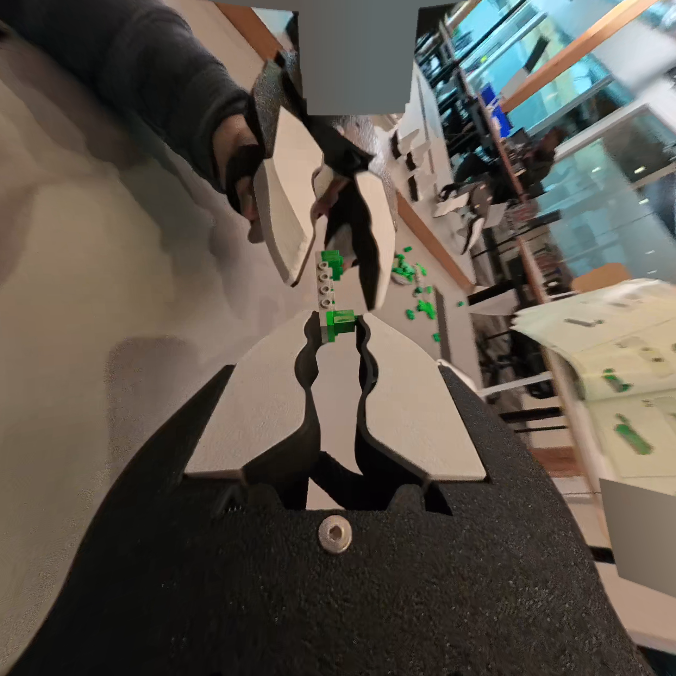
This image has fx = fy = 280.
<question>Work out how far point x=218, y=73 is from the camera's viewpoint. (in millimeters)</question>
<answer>Its depth is about 190 millimeters.</answer>
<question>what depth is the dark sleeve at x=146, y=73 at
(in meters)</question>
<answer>Looks like 0.188 meters.</answer>
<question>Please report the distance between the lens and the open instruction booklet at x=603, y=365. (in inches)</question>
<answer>Roughly 13.1 inches from the viewpoint.</answer>
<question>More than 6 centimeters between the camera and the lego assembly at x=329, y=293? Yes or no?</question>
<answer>yes</answer>
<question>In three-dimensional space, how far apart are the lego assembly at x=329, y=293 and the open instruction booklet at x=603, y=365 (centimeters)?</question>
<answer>About 37.6 centimeters apart.</answer>
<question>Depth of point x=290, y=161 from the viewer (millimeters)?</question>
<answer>About 132 millimeters from the camera.</answer>
